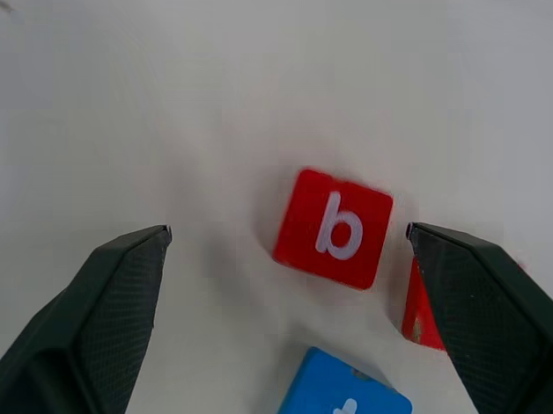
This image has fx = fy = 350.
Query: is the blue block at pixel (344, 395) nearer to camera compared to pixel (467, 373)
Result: nope
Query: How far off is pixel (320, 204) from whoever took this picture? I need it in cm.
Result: Close to 11.6 cm.
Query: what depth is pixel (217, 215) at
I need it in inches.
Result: About 4.9 in from the camera.
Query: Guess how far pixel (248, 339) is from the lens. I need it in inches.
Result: Close to 4.6 in.
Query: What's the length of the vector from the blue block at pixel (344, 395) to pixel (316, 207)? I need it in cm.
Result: That's roughly 5.9 cm.
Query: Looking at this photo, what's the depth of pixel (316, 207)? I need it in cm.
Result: Close to 11.6 cm.
